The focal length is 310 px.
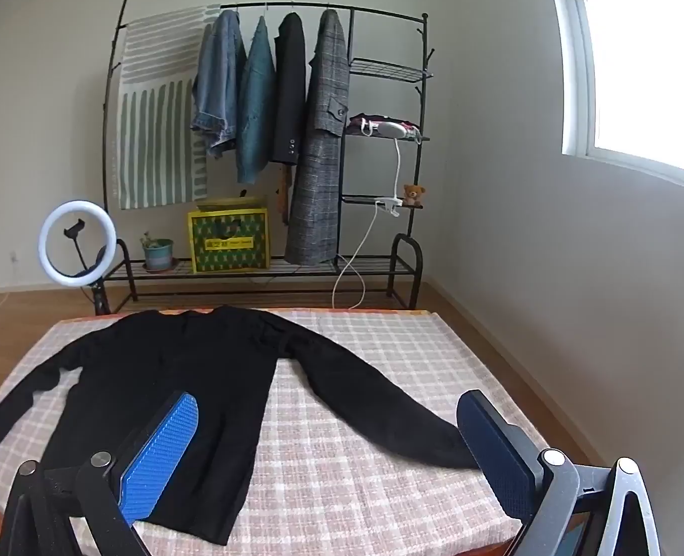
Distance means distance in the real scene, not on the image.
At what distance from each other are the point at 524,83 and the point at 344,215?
109.6 centimetres

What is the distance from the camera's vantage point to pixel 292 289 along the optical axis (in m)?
1.576

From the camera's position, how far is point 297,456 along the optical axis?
1.291ft

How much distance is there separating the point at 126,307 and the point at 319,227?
1055 millimetres

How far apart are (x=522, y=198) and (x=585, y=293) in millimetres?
481

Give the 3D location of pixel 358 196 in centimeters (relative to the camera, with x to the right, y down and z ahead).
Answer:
(7.2, -35.5, 131.8)

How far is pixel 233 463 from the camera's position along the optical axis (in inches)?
14.02

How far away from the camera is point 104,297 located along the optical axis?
2.415 ft

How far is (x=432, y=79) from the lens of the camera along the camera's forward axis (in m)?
1.460

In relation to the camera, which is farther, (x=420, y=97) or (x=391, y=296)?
(x=391, y=296)

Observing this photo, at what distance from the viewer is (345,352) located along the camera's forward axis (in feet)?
2.097

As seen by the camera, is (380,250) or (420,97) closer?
(420,97)

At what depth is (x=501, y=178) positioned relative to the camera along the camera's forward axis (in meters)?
1.207

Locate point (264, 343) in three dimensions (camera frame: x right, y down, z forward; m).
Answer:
(-0.167, 0.139, 0.641)

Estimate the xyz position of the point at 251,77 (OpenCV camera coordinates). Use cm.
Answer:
(-29.0, -67.4, 84.2)

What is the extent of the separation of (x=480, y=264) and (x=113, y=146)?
1.760 meters

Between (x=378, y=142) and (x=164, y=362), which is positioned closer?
(x=164, y=362)

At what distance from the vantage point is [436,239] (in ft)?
6.012

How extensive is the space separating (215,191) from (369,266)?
80.6 centimetres

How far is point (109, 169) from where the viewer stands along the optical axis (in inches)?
39.79

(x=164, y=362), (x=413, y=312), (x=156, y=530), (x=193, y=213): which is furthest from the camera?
(x=193, y=213)

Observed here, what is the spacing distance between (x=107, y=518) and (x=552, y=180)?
4.244 feet

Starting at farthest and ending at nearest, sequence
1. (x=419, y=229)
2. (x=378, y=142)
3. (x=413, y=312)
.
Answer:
(x=419, y=229) → (x=378, y=142) → (x=413, y=312)
